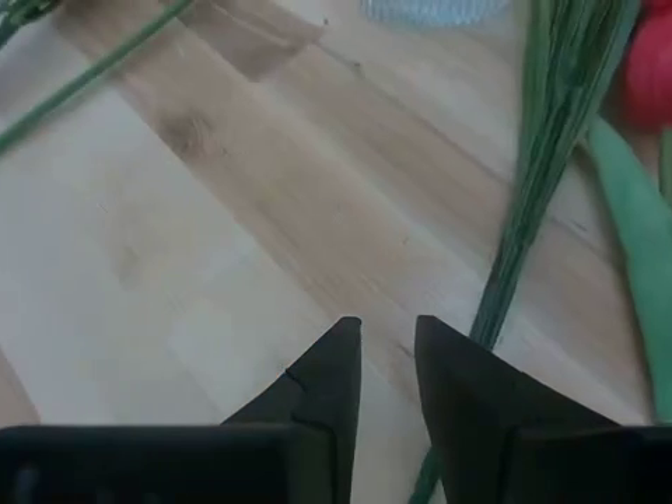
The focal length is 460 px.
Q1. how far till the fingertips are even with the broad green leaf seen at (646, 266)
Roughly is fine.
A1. 3 cm

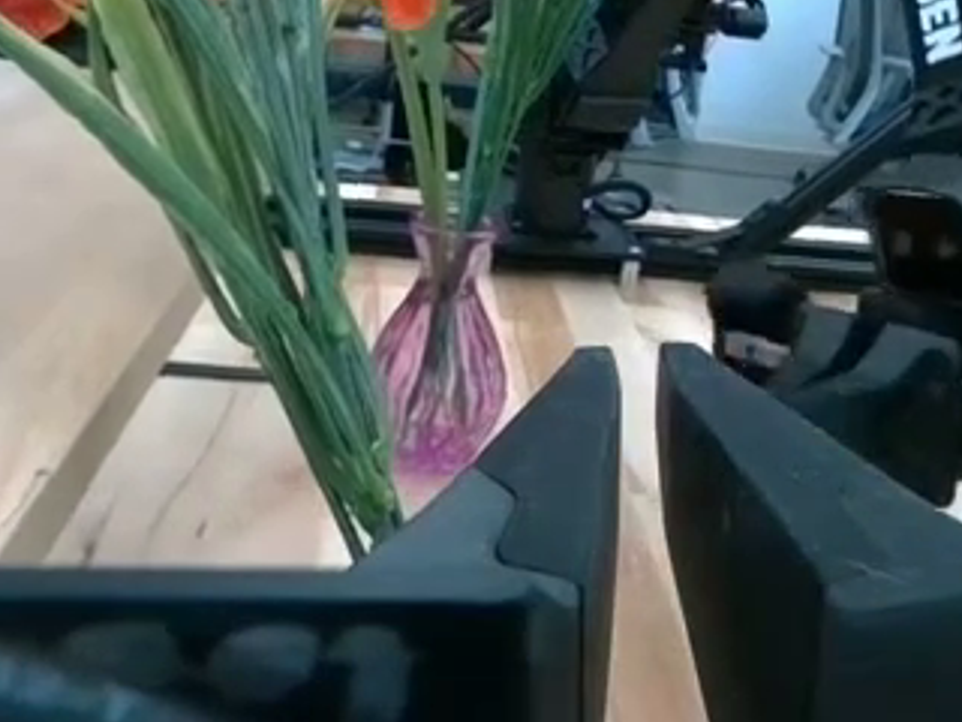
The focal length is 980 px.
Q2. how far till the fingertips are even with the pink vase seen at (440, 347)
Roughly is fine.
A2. 28 cm

